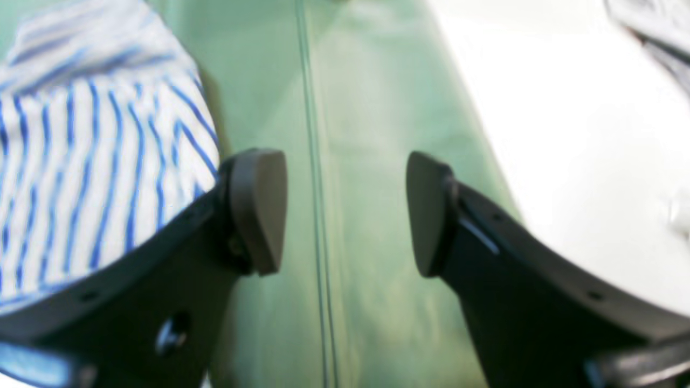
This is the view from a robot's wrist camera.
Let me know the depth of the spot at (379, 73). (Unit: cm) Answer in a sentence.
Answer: The spot at (379, 73) has a depth from the camera of 30.3 centimetres.
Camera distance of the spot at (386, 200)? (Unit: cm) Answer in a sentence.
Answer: Measured from the camera, the spot at (386, 200) is 24.6 centimetres away.
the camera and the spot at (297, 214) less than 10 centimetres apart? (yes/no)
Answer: No
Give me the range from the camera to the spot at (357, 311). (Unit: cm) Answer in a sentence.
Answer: The spot at (357, 311) appears at a camera distance of 20.6 centimetres.
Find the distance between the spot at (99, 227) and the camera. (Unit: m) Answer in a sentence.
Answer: Looking through the camera, the spot at (99, 227) is about 0.208 metres away.
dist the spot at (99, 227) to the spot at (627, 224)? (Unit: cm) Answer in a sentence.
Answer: A string stretched from the spot at (99, 227) to the spot at (627, 224) would measure 42.8 centimetres.
